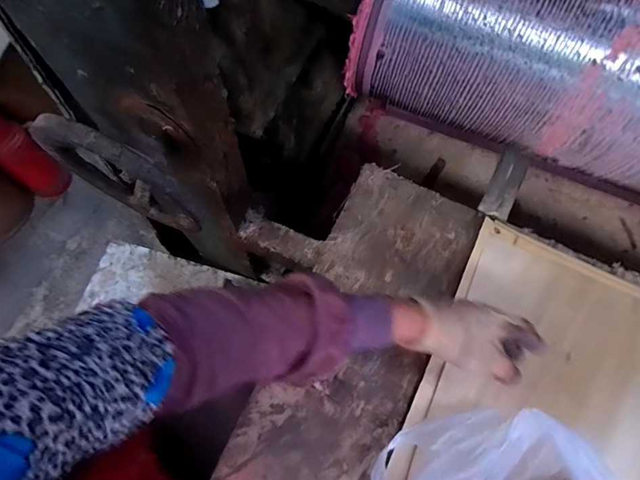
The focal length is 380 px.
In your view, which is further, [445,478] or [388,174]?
[388,174]

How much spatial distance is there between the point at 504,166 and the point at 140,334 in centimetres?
55.5

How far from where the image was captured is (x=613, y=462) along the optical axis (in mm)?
467

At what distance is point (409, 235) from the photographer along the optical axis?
0.56 metres

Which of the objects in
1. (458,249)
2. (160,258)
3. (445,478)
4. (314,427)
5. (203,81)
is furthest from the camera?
(160,258)

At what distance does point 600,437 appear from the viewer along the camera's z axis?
1.579ft

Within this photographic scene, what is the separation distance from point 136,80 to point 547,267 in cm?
54.8

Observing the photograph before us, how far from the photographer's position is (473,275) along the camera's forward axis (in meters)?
0.53

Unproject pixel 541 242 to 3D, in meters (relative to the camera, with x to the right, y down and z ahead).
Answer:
(0.316, 0.003, 0.558)

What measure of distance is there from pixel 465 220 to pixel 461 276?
0.09 meters

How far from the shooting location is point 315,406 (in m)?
0.48

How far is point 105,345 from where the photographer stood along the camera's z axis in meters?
0.23

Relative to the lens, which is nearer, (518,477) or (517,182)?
(518,477)

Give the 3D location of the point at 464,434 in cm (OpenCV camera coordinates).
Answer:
(14.6, 19.7, 39.2)

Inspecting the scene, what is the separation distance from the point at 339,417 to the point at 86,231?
1.40 meters

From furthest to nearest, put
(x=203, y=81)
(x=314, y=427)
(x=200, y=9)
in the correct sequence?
(x=314, y=427) > (x=203, y=81) > (x=200, y=9)

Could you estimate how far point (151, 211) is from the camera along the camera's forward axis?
0.43 meters

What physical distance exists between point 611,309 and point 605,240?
500mm

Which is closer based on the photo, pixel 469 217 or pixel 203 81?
pixel 203 81

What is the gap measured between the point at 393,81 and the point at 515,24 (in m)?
0.12

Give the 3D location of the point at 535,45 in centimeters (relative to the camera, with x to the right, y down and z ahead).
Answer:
(19.2, -17.4, 34.8)

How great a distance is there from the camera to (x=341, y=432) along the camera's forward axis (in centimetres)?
47.4

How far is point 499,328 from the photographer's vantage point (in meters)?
0.36
